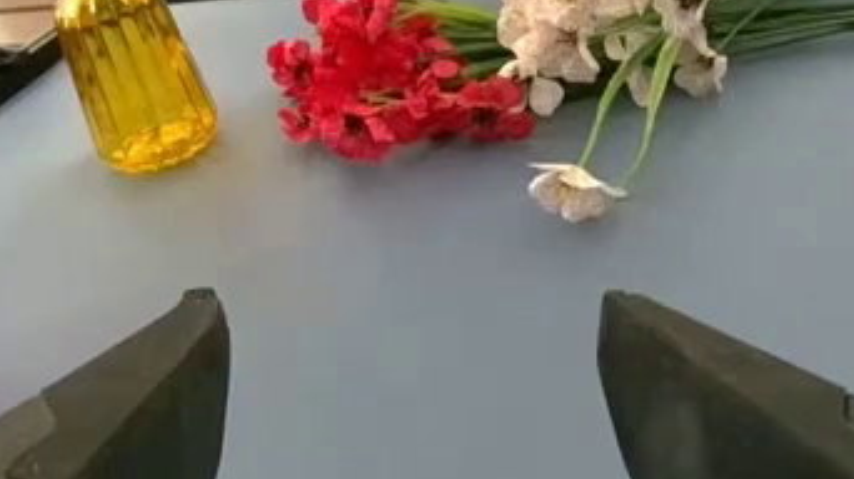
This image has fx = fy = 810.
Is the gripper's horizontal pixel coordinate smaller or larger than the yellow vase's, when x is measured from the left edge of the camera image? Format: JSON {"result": "larger"}
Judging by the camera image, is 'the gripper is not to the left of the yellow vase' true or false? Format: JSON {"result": "true"}
